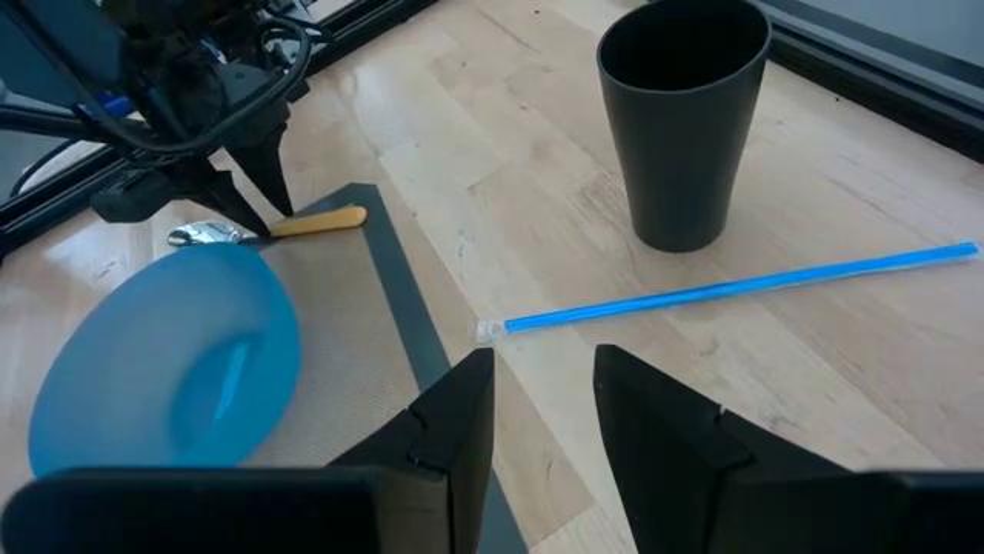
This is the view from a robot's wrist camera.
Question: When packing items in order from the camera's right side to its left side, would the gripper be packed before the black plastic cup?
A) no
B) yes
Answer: A

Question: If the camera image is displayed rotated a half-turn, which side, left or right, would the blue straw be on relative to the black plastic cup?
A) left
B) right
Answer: A

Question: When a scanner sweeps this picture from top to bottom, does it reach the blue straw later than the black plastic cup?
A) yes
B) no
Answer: A

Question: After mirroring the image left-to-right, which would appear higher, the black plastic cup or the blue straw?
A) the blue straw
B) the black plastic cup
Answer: B

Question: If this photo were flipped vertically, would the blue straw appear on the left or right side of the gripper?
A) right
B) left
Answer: A

